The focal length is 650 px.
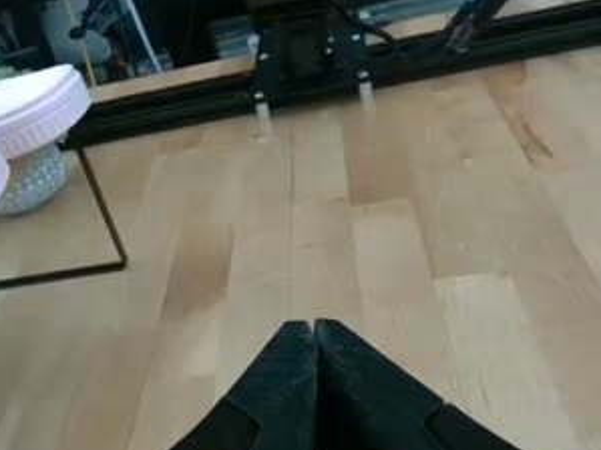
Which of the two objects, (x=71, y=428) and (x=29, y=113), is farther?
(x=71, y=428)

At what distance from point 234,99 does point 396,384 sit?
635mm

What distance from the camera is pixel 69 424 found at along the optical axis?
383 mm

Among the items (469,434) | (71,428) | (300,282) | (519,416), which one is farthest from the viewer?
(300,282)

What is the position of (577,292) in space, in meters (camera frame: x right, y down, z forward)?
(0.162, 0.040, 0.394)

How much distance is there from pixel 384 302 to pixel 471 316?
0.177 ft

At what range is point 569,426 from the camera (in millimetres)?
324

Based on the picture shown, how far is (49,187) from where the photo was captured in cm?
61.0

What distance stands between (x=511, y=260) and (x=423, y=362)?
0.10m

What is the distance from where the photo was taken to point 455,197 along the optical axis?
1.620 feet

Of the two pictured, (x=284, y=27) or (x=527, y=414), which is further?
(x=284, y=27)

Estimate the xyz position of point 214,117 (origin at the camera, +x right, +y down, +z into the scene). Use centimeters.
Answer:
(-9.3, -11.4, 69.3)

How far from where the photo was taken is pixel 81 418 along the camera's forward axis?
1.266 feet

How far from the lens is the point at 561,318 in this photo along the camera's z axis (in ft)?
1.25

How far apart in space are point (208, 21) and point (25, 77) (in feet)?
2.08

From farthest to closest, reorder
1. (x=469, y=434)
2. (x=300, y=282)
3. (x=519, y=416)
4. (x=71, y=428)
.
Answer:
1. (x=300, y=282)
2. (x=71, y=428)
3. (x=519, y=416)
4. (x=469, y=434)

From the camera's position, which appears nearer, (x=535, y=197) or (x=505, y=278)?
(x=505, y=278)

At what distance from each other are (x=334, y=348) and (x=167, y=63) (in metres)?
0.97

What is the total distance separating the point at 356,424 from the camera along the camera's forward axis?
73mm

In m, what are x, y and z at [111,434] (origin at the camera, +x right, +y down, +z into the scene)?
(-0.111, 0.123, 0.371)

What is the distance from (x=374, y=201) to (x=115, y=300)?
21.1 centimetres

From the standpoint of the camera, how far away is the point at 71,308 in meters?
0.48

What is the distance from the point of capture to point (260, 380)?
0.258ft
